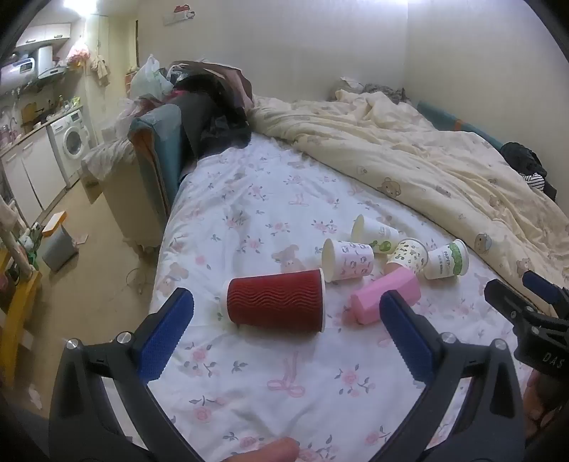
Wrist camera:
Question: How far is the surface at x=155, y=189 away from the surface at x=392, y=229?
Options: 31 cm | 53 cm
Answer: 53 cm

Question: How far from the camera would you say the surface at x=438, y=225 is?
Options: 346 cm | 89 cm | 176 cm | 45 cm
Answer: 45 cm

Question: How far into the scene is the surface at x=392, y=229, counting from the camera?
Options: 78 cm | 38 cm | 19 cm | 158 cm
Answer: 38 cm

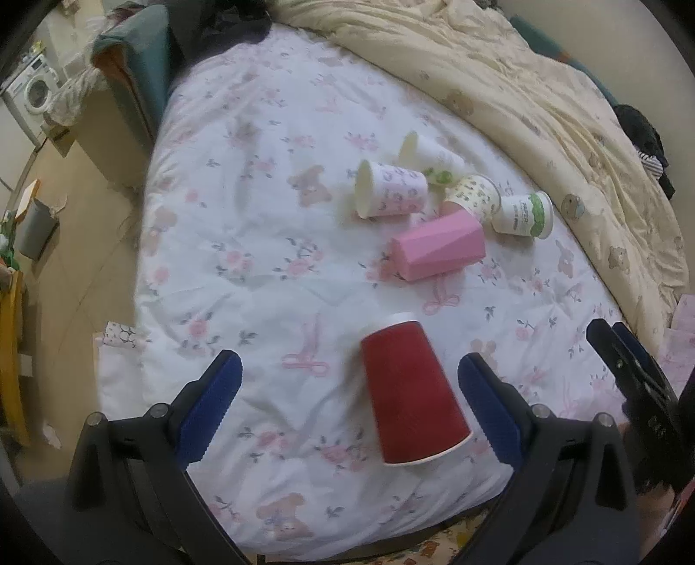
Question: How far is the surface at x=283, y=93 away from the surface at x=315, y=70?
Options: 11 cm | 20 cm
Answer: 11 cm

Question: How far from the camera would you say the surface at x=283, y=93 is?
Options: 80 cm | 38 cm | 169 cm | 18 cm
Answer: 38 cm

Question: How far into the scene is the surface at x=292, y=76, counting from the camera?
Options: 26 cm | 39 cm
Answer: 39 cm

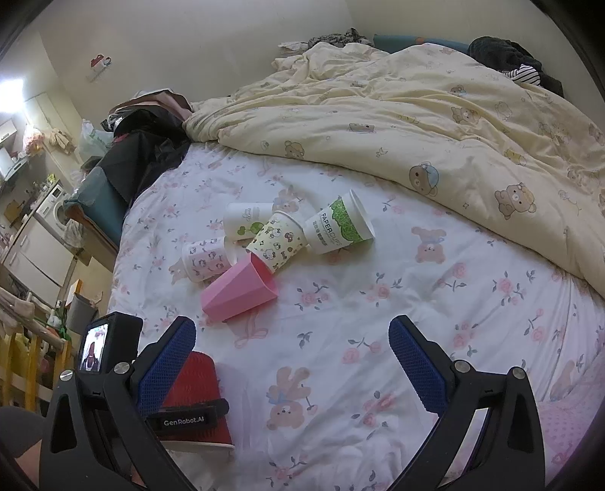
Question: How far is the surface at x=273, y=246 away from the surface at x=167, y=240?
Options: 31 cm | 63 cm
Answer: 31 cm

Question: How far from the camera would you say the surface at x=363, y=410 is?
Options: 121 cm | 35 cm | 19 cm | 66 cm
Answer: 19 cm

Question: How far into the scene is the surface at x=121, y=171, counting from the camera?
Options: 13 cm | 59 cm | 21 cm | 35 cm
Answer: 59 cm

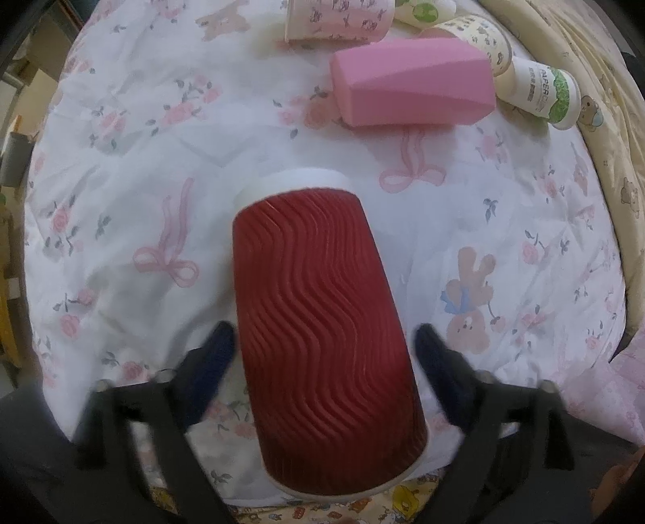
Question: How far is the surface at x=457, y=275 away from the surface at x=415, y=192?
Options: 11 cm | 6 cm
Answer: 6 cm

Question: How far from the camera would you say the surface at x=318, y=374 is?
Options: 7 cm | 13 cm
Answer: 7 cm

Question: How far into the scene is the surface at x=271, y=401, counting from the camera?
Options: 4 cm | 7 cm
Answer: 7 cm

